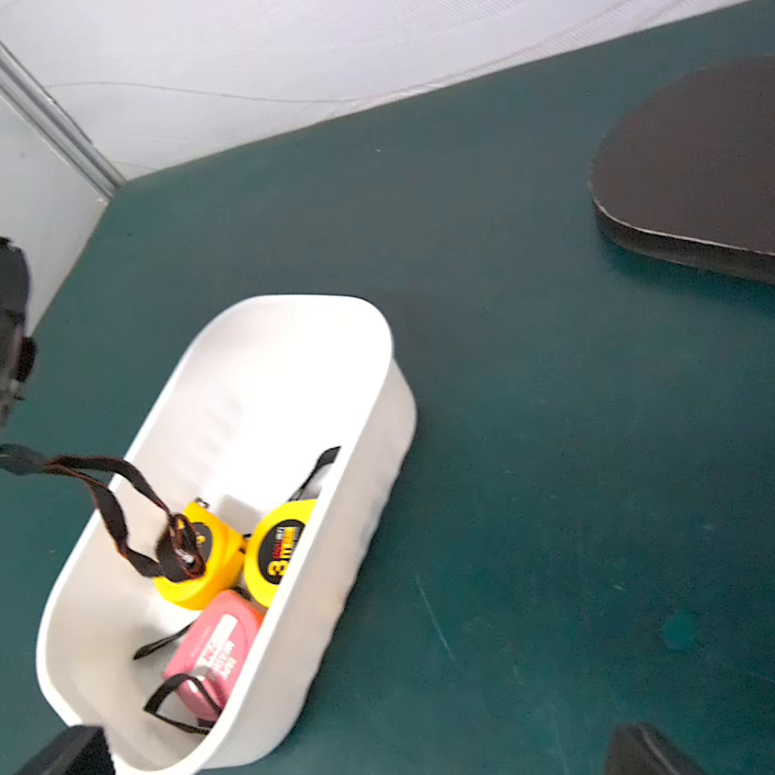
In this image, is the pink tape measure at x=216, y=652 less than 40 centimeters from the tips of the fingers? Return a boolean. True
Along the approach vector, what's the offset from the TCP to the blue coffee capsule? This photo doesn't show any blue coffee capsule.
